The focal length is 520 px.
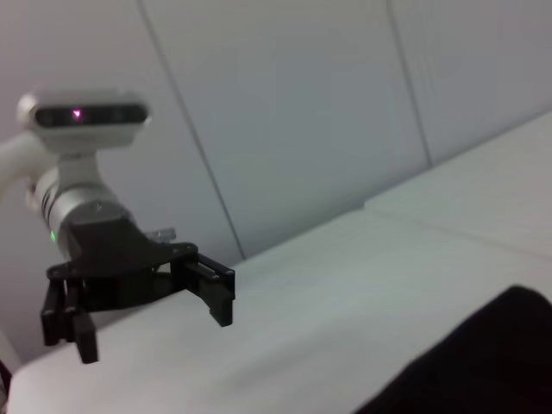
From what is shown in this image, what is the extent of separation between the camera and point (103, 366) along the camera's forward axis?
68.8cm

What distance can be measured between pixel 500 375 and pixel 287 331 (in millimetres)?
251

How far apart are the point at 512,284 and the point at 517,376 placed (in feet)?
0.498

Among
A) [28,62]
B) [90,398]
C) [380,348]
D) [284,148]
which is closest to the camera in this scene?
[380,348]

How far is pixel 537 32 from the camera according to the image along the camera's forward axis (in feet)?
3.382

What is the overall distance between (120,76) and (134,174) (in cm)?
15.7

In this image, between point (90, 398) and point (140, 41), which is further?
point (140, 41)

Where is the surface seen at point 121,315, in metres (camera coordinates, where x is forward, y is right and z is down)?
(0.854, -0.260, 0.174)

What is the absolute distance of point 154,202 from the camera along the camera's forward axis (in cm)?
88.7

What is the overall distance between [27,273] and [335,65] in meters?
0.615

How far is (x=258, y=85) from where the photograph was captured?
0.890 metres

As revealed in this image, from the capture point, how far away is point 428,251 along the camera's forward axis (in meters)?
0.674

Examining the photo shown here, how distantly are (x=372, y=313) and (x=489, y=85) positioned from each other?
0.647 m

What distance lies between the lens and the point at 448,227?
28.52 inches

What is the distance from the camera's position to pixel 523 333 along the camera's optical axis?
458mm

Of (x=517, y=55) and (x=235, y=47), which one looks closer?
(x=235, y=47)

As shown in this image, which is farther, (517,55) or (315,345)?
(517,55)

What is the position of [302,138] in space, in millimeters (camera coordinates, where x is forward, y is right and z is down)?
(937, 38, -126)

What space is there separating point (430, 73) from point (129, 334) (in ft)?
2.282

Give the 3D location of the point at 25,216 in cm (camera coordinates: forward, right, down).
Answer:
(80.4, -39.0, 1.2)

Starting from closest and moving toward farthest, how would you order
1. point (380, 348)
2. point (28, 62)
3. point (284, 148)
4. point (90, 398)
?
point (380, 348) → point (90, 398) → point (28, 62) → point (284, 148)

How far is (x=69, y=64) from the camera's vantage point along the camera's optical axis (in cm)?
79.2

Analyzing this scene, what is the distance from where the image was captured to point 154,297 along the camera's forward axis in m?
0.387
